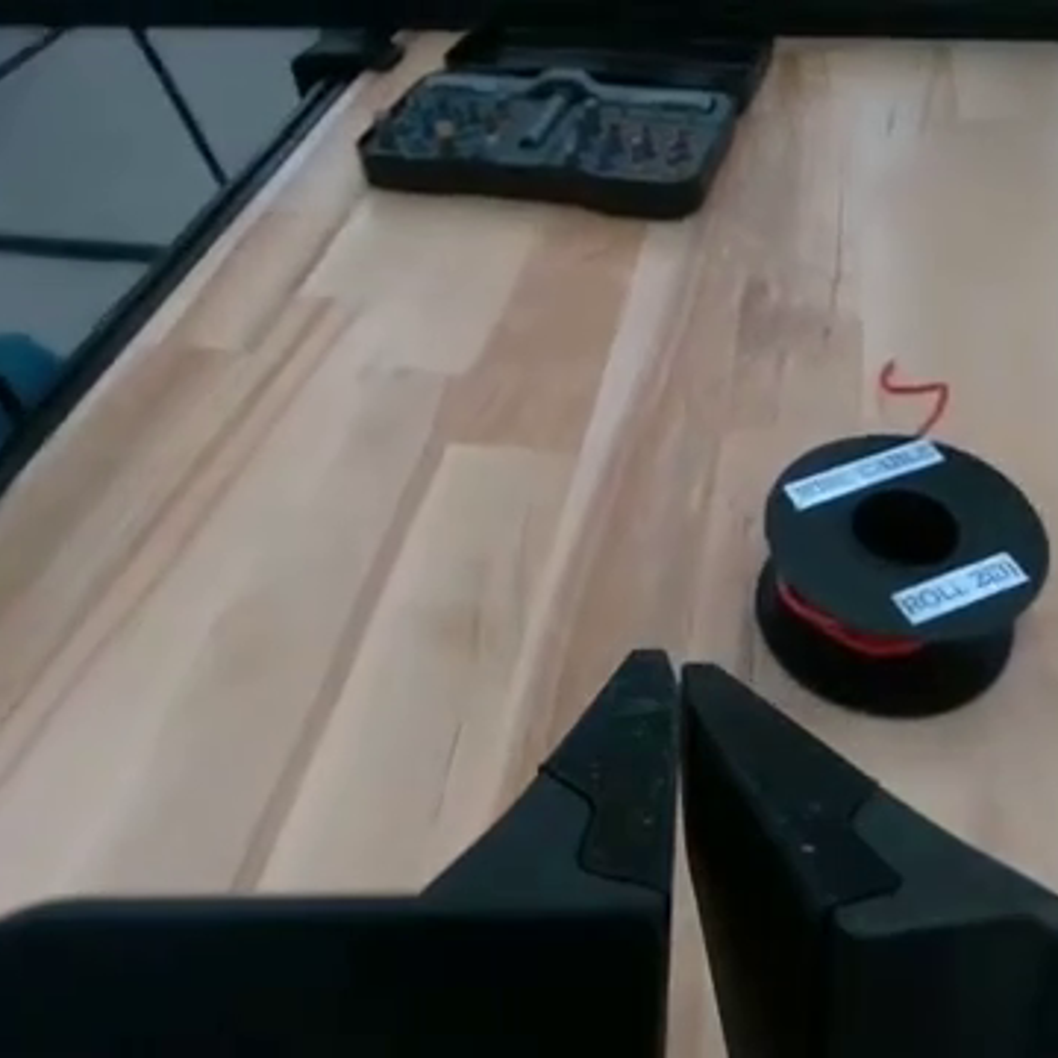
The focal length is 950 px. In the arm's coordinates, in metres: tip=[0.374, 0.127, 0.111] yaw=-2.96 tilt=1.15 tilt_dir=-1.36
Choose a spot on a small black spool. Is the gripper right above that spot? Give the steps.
Small black spool: pixel (903, 574)
Where the gripper would land: (688, 1032)
Gap right in the picture ≈ 0.056 m
Gap up in the picture ≈ 0.085 m
Picture right, in the arm's axes = (cos(yaw), sin(yaw)) = (cos(-2.96), sin(-2.96)) = (-0.984, -0.181)
Picture up, in the arm's axes = (-sin(yaw), cos(yaw)) = (0.181, -0.984)
Move = gap right × picture right + gap up × picture up = 0.056 × (-0.984, -0.181) + 0.085 × (0.181, -0.984) = (-0.040, -0.094) m
New position = tip + move = (0.374, 0.127) + (-0.040, -0.094) = (0.334, 0.033) m
Distance to move = √((-0.040)² + (-0.094)²) = 0.102 m
Lined up (within 0.02 m)? 0.102 ≥ 0.02, so no
